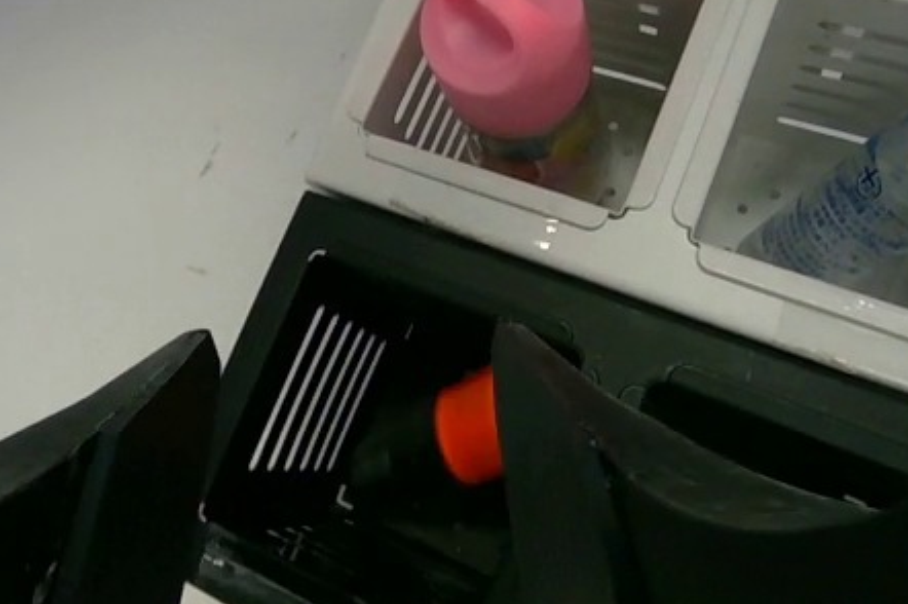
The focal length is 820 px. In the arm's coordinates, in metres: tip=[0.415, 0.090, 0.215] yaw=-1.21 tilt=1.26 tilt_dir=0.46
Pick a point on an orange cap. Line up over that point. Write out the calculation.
Orange cap: pixel (467, 407)
Going straight down, the gripper lands at: (456, 418)
Error right in the picture: about 0.002 m
Error up in the picture: about 0.003 m
Picture right, in the arm's axes = (cos(yaw), sin(yaw)) = (cos(-1.21), sin(-1.21)) = (0.353, -0.936)
Picture up, in the arm's axes = (-sin(yaw), cos(yaw)) = (0.936, 0.353)
Move = error right * picture right + error up * picture up = 0.002 * (0.353, -0.936) + 0.003 * (0.936, 0.353) = (0.004, -0.001) m
Goal = tip + move = (0.415, 0.090) + (0.004, -0.001) = (0.419, 0.089) m
Distance to move = sqrt(0.004^2 + (-0.001)^2) = 0.004 m
Lined up before moving (within 0.02 m)? 0.004 < 0.02, so yes
